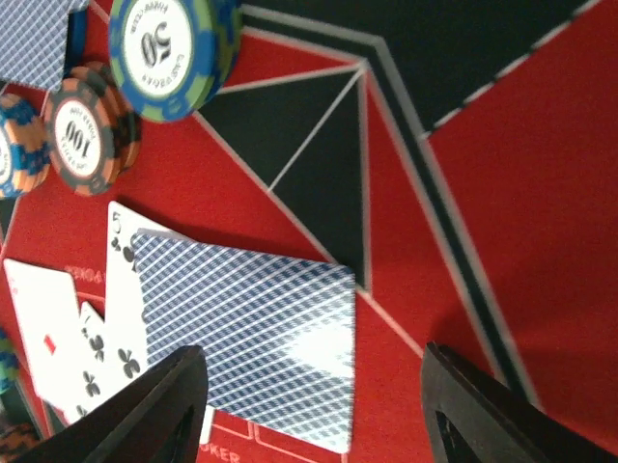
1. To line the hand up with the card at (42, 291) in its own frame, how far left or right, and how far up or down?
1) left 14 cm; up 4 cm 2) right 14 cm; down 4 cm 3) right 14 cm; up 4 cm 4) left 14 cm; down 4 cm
4
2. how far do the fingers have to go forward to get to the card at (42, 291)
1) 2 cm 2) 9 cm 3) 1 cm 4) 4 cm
2
